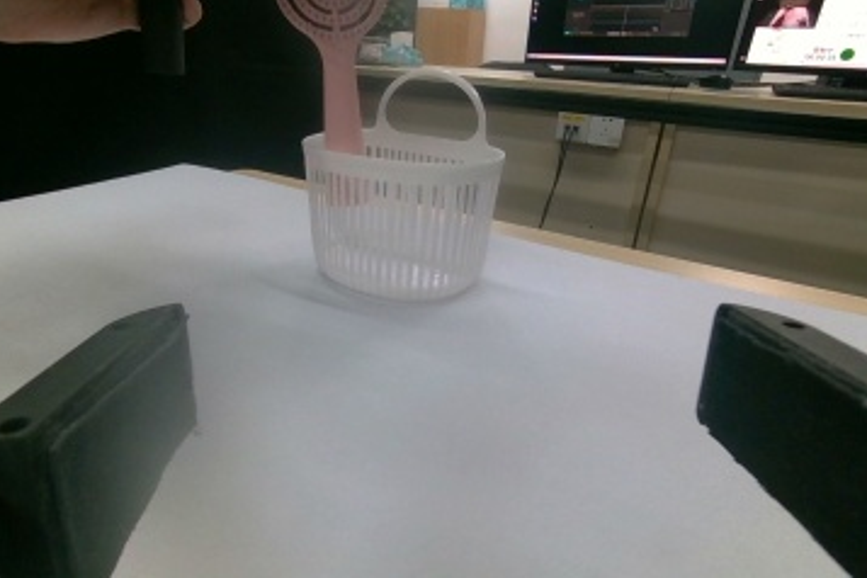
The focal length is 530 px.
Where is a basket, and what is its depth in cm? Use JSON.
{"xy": [399, 197], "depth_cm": 31.6}
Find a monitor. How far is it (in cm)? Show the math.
Position in the image: (615, 32)
Edges: (528, 36), (734, 36)
Apparent size = 734 − 528 = 206 px
Real size ≈ 59.3 cm
Depth = focal length × real size / apparent size = 530 × 59.3 / 206 = 152.6 cm
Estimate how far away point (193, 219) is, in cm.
49.3
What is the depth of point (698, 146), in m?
1.317
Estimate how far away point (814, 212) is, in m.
1.249
